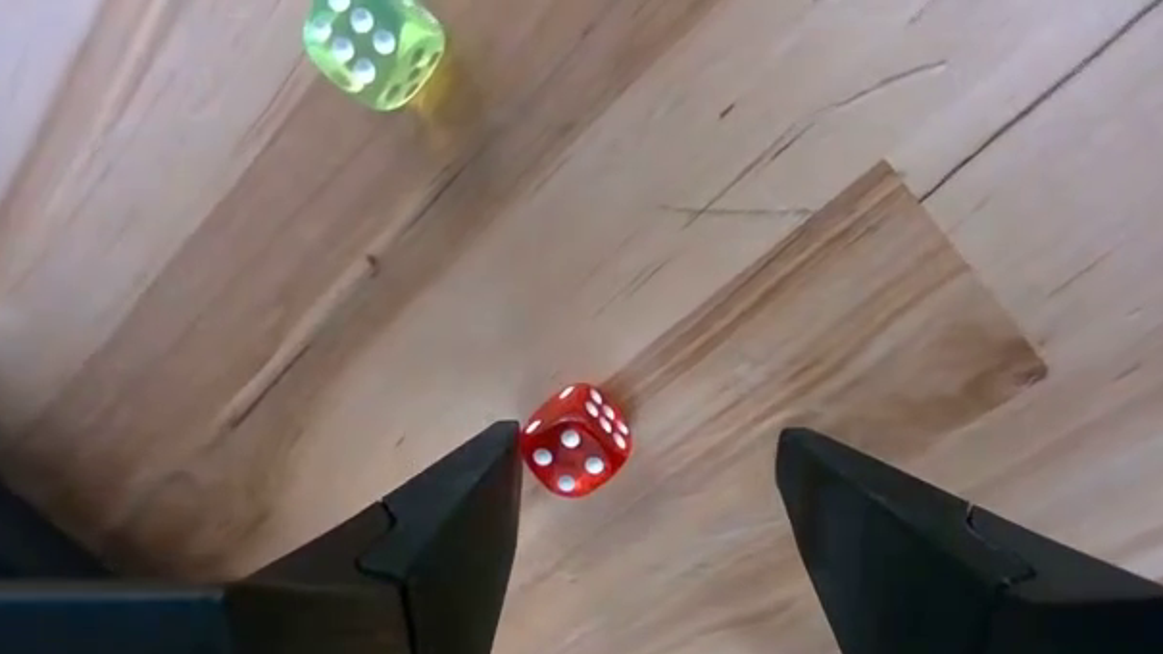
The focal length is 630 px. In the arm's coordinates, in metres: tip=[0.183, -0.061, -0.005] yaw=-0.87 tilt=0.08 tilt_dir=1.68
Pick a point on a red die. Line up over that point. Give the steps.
Red die: at (575, 445)
Where the gripper would land: (651, 448)
Error right in the image ≈ -0.013 m
Error up in the image ≈ 0.005 m
Image right, in the arm's axes = (cos(yaw), sin(yaw)) = (cos(-0.87), sin(-0.87)) = (0.645, -0.764)
Image up, in the arm's axes = (-sin(yaw), cos(yaw)) = (0.764, 0.645)
Move = error right × image right + error up × image up = -0.013 × (0.645, -0.764) + 0.005 × (0.764, 0.645) = (-0.005, 0.013) m
Goal = tip + move = (0.183, -0.061) + (-0.005, 0.013) = (0.178, -0.048) m
Distance to move = √((-0.005)² + 0.013²) = 0.014 m
Lined up before moving (within 0.02 m)? 0.014 < 0.02, so yes
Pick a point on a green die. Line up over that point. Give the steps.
Green die: at (373, 35)
Where the gripper would land: (651, 448)
Error right in the image ≈ -0.040 m
Error up in the image ≈ 0.066 m
Image right, in the arm's axes = (cos(yaw), sin(yaw)) = (cos(-0.87), sin(-0.87)) = (0.645, -0.764)
Image up, in the arm's axes = (-sin(yaw), cos(yaw)) = (0.764, 0.645)
Move = error right × image right + error up × image up = -0.040 × (0.645, -0.764) + 0.066 × (0.764, 0.645) = (0.025, 0.073) m
Goal = tip + move = (0.183, -0.061) + (0.025, 0.073) = (0.208, 0.012) m
Distance to move = √(0.025² + 0.073²) = 0.077 m
Lined up before moving (within 0.02 m)? 0.077 ≥ 0.02, so no
